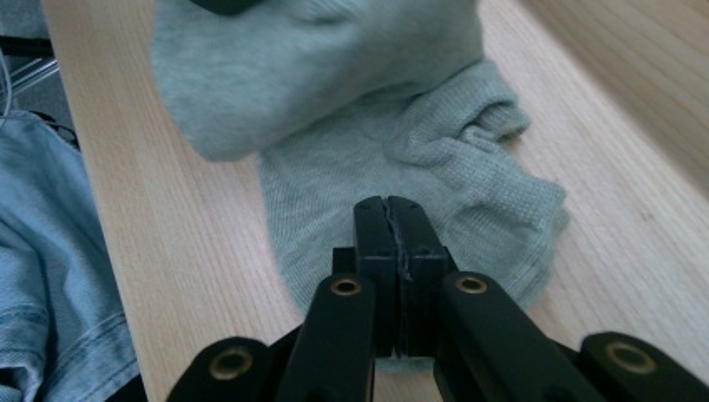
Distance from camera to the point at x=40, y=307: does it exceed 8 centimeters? Yes.
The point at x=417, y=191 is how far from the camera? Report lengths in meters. 0.100 meters.
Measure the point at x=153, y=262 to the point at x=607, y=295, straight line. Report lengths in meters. 0.144 meters.
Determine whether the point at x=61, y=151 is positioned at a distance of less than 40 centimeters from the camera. Yes.
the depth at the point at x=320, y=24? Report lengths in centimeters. 7.4 centimeters.
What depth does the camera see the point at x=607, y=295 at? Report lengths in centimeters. 9.9 centimeters.
